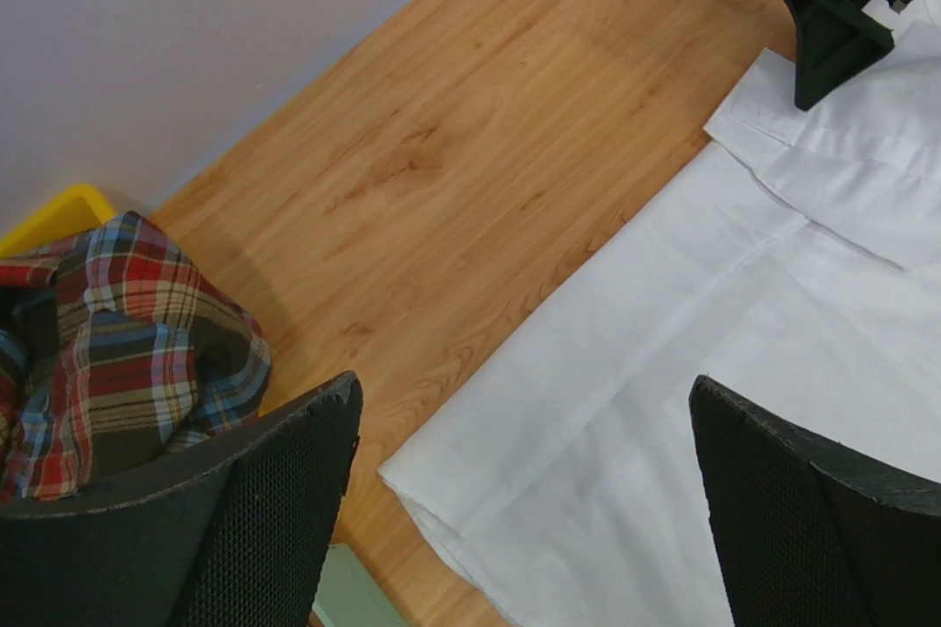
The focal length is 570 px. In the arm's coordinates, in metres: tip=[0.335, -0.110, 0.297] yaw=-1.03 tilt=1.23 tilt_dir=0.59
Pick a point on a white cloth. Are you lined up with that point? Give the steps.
White cloth: at (911, 360)
Spot straight below the gripper: (576, 477)
Gap right in the image ~ 0.249 m
Gap up in the image ~ 0.085 m
Image right, in the arm's axes = (cos(yaw), sin(yaw)) = (cos(-1.03), sin(-1.03)) = (0.515, -0.857)
Image up, in the arm's axes = (-sin(yaw), cos(yaw)) = (0.857, 0.515)
Move = gap right * image right + gap up * image up = 0.249 * (0.515, -0.857) + 0.085 * (0.857, 0.515) = (0.201, -0.170) m
Target = tip + move = (0.335, -0.110) + (0.201, -0.170) = (0.536, -0.280) m
Length of the move = sqrt(0.201**2 + (-0.170)**2) = 0.263 m
Lined up (within 0.02 m)? 0.263 >= 0.02, so no
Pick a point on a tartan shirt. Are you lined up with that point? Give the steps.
Tartan shirt: at (118, 355)
Spot straight below the gripper: (576, 477)
Gap right in the image ~ -0.270 m
Gap up in the image ~ 0.058 m
Image right, in the arm's axes = (cos(yaw), sin(yaw)) = (cos(-1.03), sin(-1.03)) = (0.515, -0.857)
Image up, in the arm's axes = (-sin(yaw), cos(yaw)) = (0.857, 0.515)
Move = gap right * image right + gap up * image up = -0.270 * (0.515, -0.857) + 0.058 * (0.857, 0.515) = (-0.089, 0.261) m
Target = tip + move = (0.335, -0.110) + (-0.089, 0.261) = (0.246, 0.151) m
Length of the move = sqrt((-0.089)**2 + 0.261**2) = 0.276 m
Lined up (within 0.02 m)? 0.276 >= 0.02, so no
